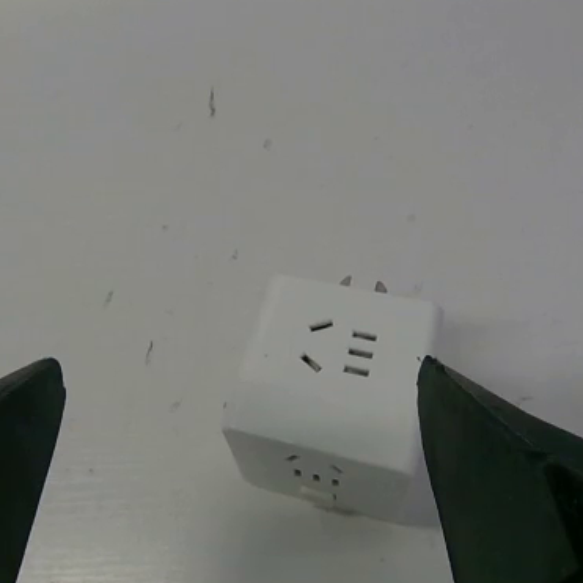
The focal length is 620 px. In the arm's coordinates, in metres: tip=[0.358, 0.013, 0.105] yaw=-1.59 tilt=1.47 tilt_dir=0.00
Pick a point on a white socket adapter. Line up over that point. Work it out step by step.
White socket adapter: pixel (319, 412)
Spot straight below the gripper: (263, 453)
Gap right in the picture: about 0.019 m
Gap up in the picture: about 0.008 m
Picture right, in the arm's axes = (cos(yaw), sin(yaw)) = (cos(-1.59), sin(-1.59)) = (-0.019, -1.000)
Picture up, in the arm's axes = (-sin(yaw), cos(yaw)) = (1.000, -0.019)
Move = gap right * picture right + gap up * picture up = 0.019 * (-0.019, -1.000) + 0.008 * (1.000, -0.019) = (0.008, -0.019) m
Goal = tip + move = (0.358, 0.013) + (0.008, -0.019) = (0.366, -0.006) m
Distance to move = sqrt(0.008^2 + (-0.019)^2) = 0.021 m
Lined up before moving (within 0.02 m)? 0.021 >= 0.02, so no
